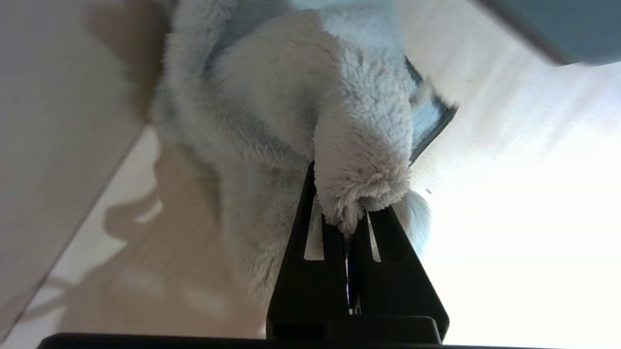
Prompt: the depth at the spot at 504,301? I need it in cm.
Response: Looks like 18.1cm.

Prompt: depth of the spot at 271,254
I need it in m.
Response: It's 0.155m away.

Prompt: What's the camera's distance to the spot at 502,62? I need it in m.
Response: It's roughly 0.161m from the lens.

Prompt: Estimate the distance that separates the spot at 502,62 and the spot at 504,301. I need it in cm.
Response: It comes to 13.3cm.

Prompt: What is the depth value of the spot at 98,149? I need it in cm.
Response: About 17.0cm.

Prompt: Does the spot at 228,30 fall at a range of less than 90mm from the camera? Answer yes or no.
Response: No

